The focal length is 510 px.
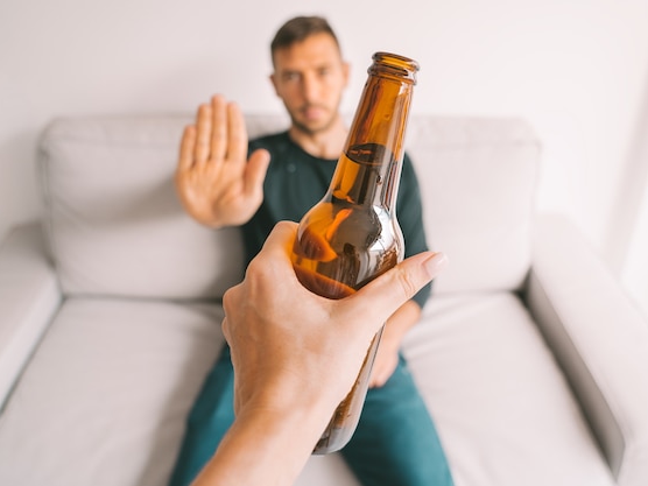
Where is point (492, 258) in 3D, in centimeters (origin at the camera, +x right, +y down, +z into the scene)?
(42, 4, 130)

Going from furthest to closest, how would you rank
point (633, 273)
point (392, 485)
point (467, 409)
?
point (633, 273) > point (467, 409) > point (392, 485)

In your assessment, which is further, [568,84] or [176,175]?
[568,84]

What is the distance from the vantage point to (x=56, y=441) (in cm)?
97

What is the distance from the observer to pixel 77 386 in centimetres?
108

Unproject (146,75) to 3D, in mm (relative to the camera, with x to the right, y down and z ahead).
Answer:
(-466, -440, 1346)

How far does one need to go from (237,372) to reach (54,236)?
3.27 feet

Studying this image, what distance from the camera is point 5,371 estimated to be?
3.50 feet

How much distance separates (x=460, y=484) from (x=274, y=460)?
598 mm

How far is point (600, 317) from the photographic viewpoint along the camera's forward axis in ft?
3.65

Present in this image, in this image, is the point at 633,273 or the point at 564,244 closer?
the point at 564,244

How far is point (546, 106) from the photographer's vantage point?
143 cm

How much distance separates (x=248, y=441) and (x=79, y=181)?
38.8 inches

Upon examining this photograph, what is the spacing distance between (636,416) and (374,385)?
468 millimetres

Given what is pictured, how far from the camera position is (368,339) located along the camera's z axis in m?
0.47

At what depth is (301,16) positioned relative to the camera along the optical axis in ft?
3.73

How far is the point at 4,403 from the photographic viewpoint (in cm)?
108

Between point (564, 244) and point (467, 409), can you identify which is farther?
point (564, 244)

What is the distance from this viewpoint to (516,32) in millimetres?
1326

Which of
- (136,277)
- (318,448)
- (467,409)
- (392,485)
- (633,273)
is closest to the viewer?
(318,448)

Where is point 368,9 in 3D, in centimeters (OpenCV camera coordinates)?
(11, -58, 129)

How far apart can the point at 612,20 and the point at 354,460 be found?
4.09 ft

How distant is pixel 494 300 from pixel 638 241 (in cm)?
63
